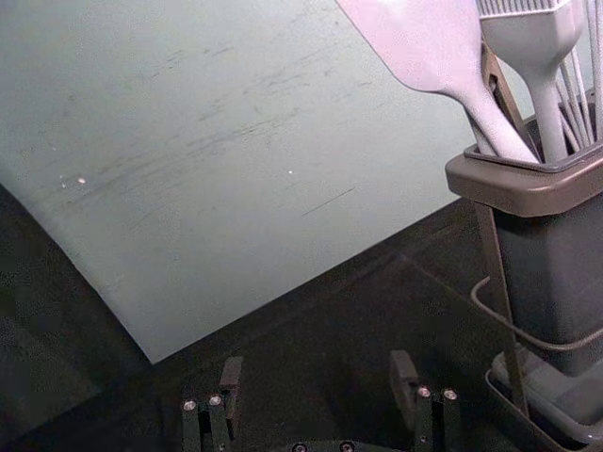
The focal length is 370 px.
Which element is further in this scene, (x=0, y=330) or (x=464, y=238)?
(x=0, y=330)

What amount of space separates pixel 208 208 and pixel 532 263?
1.883 ft

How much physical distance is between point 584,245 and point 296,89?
0.571 meters

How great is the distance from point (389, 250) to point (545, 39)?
0.331 m

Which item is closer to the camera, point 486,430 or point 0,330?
point 486,430

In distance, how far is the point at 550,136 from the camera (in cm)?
14.8

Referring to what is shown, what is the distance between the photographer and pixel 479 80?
147 millimetres

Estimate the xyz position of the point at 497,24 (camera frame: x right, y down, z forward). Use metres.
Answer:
(0.068, -0.068, 0.128)

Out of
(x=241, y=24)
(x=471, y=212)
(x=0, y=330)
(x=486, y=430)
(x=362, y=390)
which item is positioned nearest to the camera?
(x=486, y=430)

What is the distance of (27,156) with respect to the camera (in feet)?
1.823

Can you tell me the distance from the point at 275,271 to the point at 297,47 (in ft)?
1.371

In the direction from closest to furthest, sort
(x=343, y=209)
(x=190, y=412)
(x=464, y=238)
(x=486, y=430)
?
(x=190, y=412) → (x=486, y=430) → (x=464, y=238) → (x=343, y=209)

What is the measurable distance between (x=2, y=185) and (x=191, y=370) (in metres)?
0.414

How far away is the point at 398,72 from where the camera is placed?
14.4cm

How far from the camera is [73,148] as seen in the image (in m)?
0.571

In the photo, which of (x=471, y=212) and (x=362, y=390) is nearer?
(x=362, y=390)

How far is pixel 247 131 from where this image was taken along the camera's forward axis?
64.9 centimetres

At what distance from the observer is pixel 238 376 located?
16.0cm

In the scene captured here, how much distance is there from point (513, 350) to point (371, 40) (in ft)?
0.607

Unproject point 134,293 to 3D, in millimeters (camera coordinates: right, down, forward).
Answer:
(-304, 131, 665)

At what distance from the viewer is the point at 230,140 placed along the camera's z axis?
64.4cm

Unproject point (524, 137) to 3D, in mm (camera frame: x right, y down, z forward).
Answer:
(95, -35, 157)

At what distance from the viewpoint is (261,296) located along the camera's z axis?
75.3 centimetres
